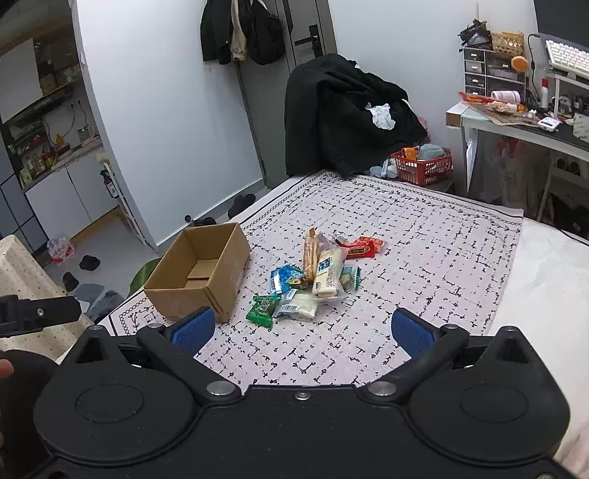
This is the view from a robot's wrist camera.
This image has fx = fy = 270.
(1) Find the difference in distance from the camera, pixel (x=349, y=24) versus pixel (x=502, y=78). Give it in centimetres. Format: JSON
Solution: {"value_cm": 34.0}
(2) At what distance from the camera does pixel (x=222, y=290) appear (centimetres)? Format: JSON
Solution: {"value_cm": 47.1}
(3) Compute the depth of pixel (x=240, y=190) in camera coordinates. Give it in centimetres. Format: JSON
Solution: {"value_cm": 186.3}
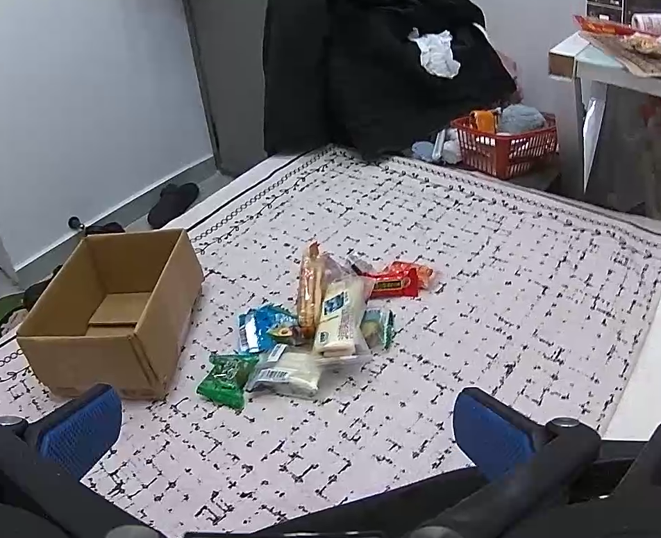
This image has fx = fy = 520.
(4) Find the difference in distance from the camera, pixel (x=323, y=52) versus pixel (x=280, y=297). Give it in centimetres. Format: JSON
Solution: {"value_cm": 18.3}
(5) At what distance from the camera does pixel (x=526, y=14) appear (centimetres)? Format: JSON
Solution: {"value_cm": 101.5}
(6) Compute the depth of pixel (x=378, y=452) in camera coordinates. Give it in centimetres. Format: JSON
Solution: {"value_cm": 43.0}
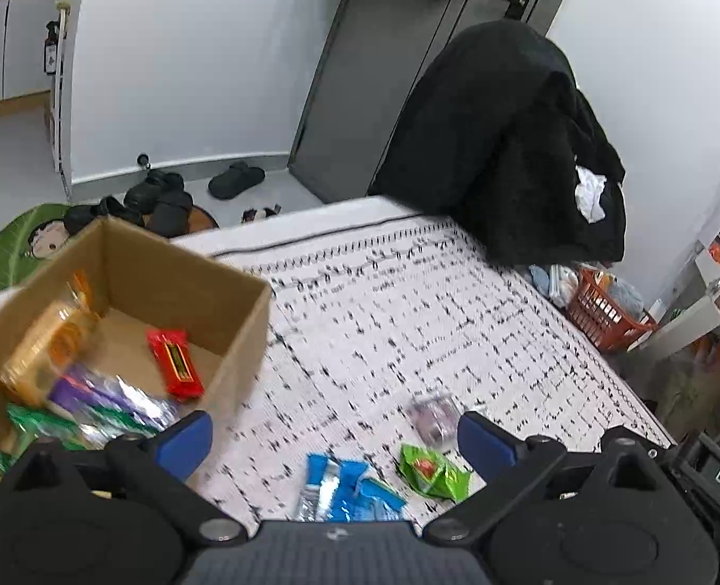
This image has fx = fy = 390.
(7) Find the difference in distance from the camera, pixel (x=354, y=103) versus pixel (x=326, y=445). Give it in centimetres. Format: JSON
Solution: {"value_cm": 101.6}
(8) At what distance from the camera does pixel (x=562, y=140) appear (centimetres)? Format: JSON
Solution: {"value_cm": 52.0}
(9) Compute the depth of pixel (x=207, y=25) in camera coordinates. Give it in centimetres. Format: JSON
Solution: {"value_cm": 95.3}
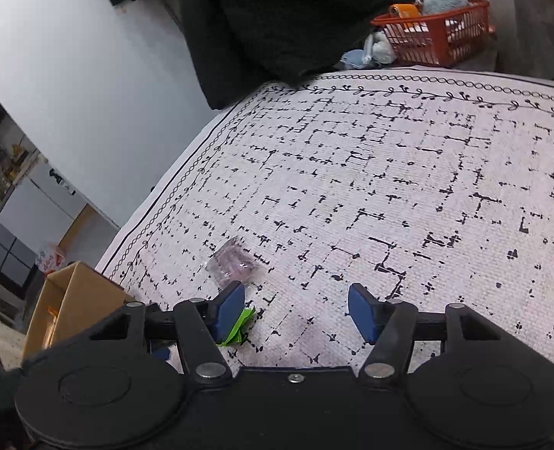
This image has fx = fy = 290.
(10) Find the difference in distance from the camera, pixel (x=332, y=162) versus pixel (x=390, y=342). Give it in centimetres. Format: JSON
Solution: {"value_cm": 21.2}
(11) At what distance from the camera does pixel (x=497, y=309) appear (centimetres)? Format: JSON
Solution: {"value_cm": 12.6}
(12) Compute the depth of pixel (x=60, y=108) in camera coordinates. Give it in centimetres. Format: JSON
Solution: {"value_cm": 92.6}
